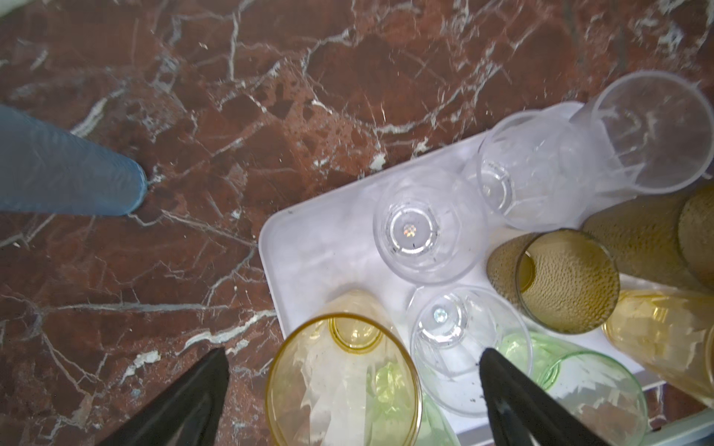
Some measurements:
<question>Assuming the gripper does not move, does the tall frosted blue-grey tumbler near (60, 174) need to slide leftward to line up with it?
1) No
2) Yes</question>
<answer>1</answer>
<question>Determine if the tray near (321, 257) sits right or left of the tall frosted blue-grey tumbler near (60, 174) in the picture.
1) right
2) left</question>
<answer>1</answer>
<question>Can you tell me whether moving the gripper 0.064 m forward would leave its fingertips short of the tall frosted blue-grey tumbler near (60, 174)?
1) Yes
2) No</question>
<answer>1</answer>
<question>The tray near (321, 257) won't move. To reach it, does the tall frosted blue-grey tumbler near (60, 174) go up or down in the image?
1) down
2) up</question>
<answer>1</answer>
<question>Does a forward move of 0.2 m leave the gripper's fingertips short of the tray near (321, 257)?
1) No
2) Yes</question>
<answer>1</answer>
